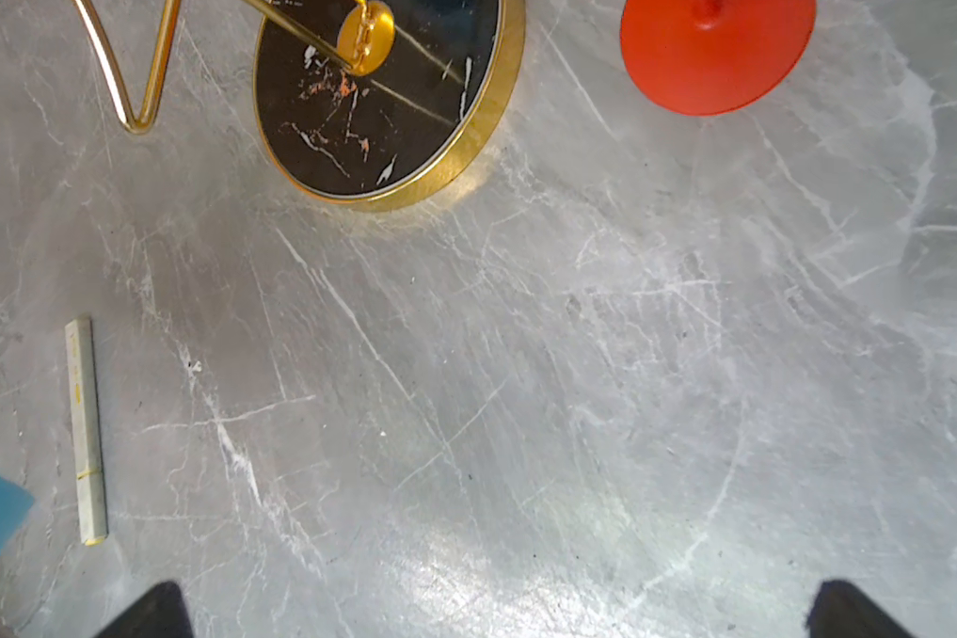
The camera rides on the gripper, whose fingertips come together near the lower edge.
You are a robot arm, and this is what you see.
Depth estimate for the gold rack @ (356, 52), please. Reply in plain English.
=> Maybe 12.2 inches.
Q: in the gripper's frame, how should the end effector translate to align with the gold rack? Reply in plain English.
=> Shift 2.9 inches left and 1.3 inches up.
